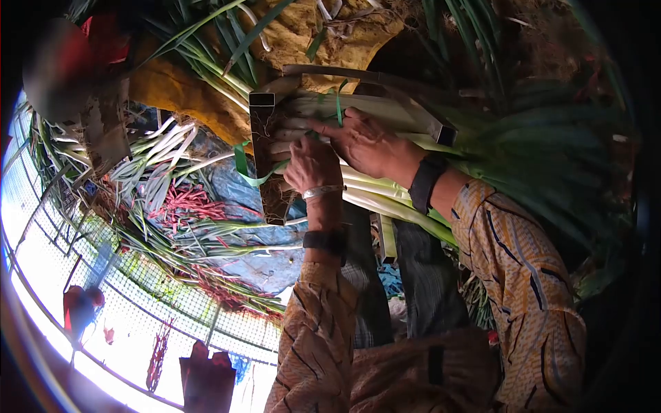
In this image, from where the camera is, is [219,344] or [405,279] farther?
[219,344]

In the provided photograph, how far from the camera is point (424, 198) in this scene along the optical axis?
8.09 inches

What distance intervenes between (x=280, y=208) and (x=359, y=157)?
8.69 inches

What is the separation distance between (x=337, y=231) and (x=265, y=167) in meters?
0.177

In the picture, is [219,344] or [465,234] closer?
[465,234]

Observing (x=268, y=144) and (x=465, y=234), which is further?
(x=268, y=144)

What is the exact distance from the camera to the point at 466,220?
0.540ft

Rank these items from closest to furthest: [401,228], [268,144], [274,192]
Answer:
[268,144]
[274,192]
[401,228]

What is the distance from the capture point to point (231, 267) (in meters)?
1.249

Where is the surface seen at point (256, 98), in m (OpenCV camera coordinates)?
(-0.099, -0.146, 0.265)

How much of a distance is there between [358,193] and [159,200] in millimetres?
1004

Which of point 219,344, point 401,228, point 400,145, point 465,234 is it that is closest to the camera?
point 465,234

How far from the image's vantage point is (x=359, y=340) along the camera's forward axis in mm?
385

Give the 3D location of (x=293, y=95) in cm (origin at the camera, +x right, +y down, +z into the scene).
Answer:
(-5.9, -19.2, 34.7)

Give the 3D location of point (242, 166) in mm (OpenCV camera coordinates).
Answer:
(-151, -62, 356)

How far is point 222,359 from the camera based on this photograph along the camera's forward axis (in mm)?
1141

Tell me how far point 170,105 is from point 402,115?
723mm

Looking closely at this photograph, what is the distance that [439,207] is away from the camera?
0.644ft

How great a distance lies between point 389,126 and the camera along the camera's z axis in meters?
0.271

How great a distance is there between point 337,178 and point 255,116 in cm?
15.7

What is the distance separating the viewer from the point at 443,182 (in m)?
0.193

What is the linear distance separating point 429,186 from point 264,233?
2.967 ft

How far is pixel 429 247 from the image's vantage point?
1.589 ft
